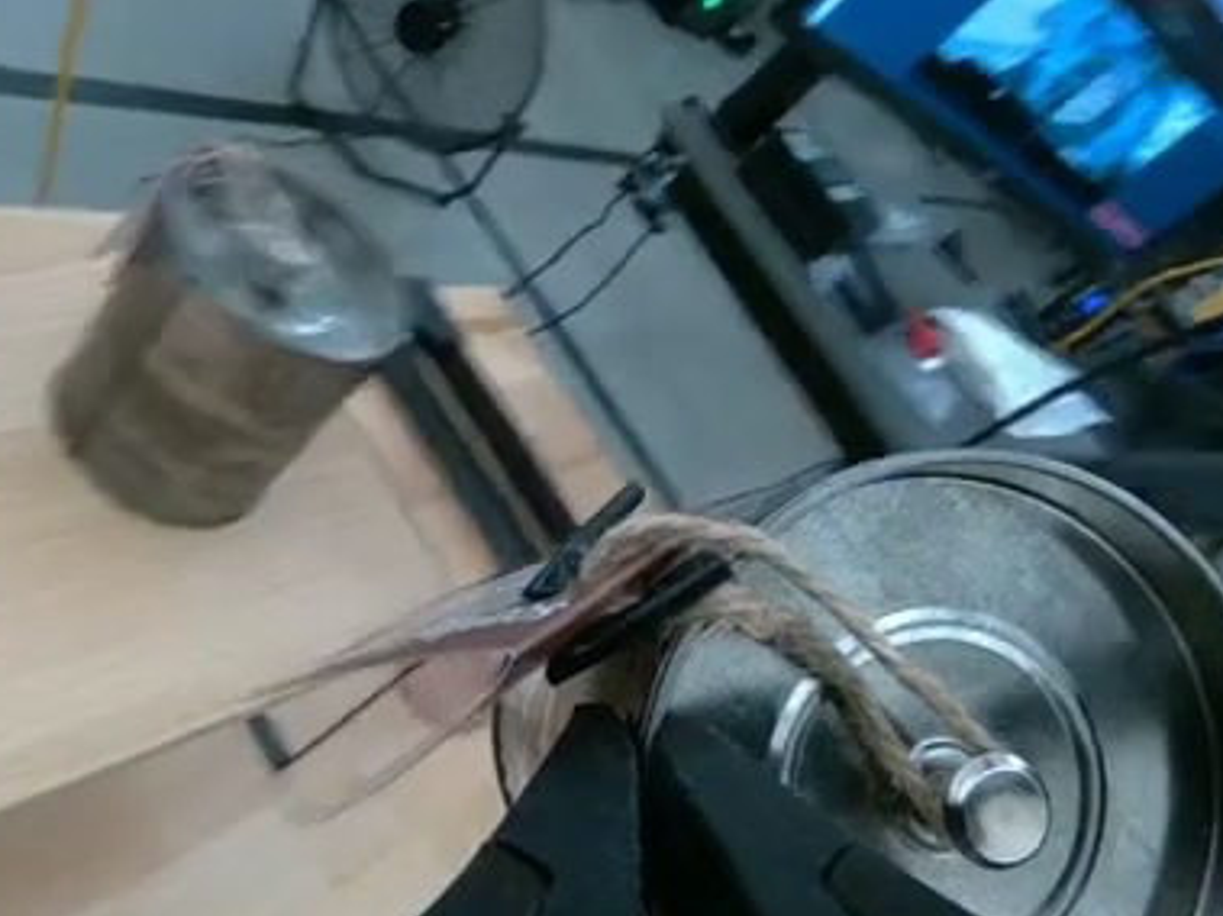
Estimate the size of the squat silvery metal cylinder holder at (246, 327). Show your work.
True size ~ 11.4 cm
Edges: (88, 476), (334, 203)
Apparent size = sqrt((334 - 88)**2 + (476 - 203)**2) = 367 px
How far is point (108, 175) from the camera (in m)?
1.884
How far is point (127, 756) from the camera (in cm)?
28.8
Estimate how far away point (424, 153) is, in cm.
257.6
